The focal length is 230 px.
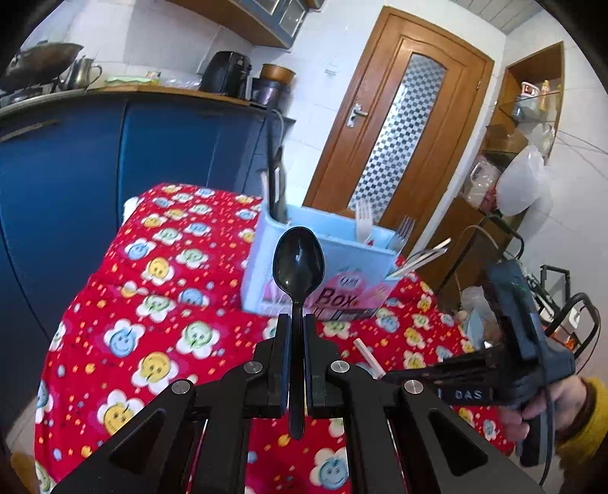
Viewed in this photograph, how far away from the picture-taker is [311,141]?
4.798 ft

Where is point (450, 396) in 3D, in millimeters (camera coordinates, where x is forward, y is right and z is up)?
(114, 102, -91)

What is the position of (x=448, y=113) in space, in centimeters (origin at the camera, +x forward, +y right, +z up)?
(108.1, 97.9, 96.5)

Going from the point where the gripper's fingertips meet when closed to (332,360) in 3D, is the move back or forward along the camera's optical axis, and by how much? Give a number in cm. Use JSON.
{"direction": "back", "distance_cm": 4.2}

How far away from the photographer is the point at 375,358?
0.815 ft

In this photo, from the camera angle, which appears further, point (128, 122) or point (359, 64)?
point (359, 64)

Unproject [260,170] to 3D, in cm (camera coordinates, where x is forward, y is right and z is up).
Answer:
(140.5, -24.7, 57.0)

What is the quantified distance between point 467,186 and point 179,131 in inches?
57.92

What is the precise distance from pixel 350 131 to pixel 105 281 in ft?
5.07

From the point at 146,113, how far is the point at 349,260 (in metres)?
0.66

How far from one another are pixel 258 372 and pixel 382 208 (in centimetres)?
162.8

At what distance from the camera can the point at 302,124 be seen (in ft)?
4.67

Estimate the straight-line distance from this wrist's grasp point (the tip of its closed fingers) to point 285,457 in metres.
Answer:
0.12

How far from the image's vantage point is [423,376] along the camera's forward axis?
16.6 centimetres

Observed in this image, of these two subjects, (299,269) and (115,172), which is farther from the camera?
(115,172)

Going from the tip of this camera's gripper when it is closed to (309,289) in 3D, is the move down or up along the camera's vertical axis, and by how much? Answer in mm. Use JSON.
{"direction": "up", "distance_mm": 19}

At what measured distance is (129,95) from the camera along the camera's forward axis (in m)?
0.36

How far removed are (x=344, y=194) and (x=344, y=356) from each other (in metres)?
1.46

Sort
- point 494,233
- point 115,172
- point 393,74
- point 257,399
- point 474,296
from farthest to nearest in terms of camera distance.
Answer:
point 393,74
point 494,233
point 474,296
point 115,172
point 257,399

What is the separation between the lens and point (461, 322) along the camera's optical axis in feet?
1.68

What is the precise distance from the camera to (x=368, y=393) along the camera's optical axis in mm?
65

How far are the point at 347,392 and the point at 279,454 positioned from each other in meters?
0.13

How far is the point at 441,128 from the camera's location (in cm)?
114.7

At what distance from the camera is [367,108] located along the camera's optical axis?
4.079 feet

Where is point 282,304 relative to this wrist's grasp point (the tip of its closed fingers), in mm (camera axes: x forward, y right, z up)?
(120, -17, -12)

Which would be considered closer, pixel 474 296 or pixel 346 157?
pixel 474 296

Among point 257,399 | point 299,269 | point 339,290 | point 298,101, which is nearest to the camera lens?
point 257,399
